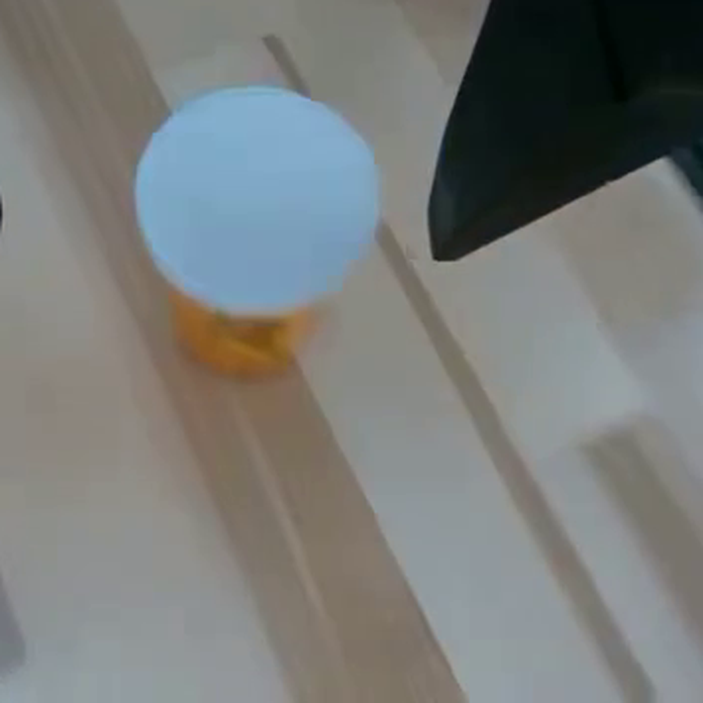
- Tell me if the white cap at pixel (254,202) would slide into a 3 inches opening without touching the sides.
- yes
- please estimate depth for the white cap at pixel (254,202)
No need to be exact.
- It's 5 inches away.
